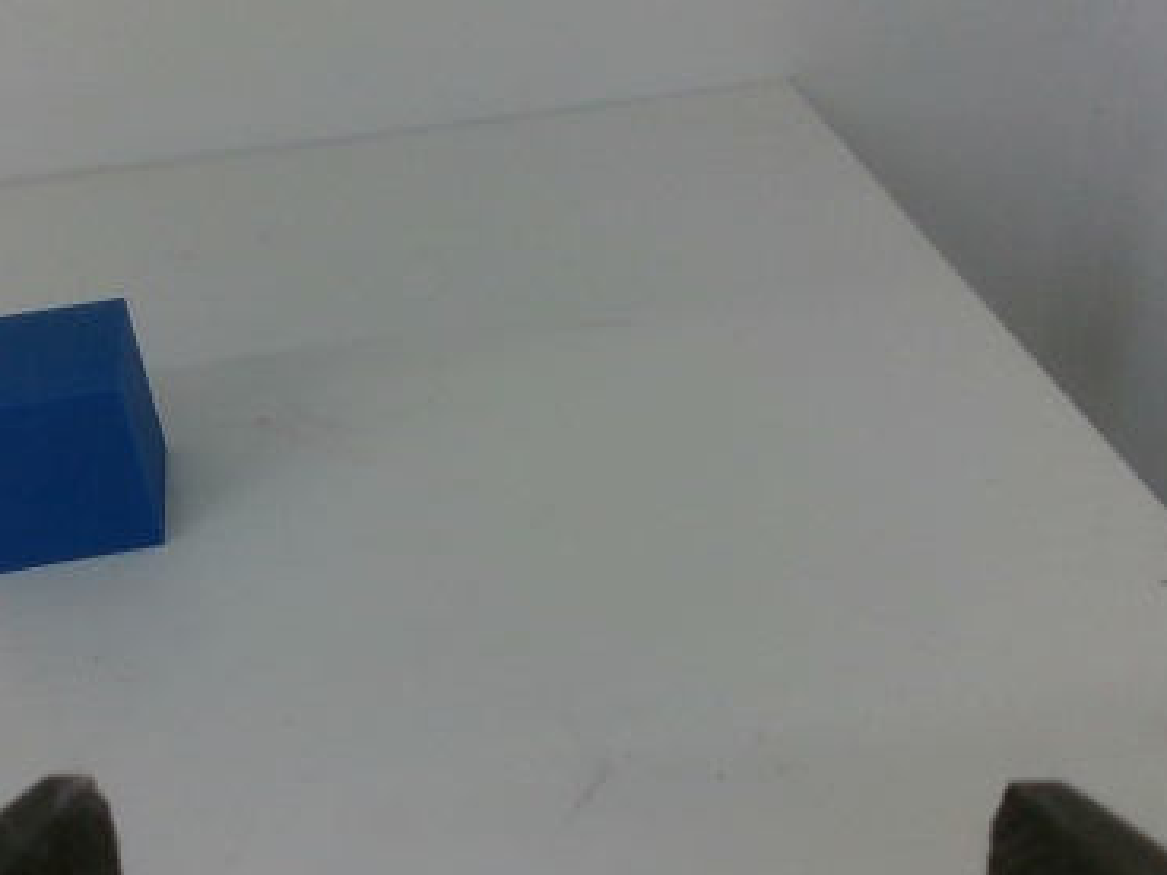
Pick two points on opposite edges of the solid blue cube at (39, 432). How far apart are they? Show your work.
Physical span ≈ 6.8 cm
Edges: (19, 316), (62, 559)
Span in the image = sqrt((62 - 19)^2 + (559 - 316)^2) = 247 px
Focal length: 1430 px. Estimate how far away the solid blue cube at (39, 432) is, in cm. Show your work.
Distance from the camera = focal length * physical span / span in the image = 1430 * 6.8 / 247 = 39.4 cm
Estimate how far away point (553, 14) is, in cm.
60.2
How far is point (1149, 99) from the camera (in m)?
0.59
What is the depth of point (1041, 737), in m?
0.31
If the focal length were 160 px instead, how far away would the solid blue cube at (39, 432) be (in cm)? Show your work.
Distance from the camera = focal length * physical span / span in the image = 160 * 6.8 / 247 = 4.4 cm
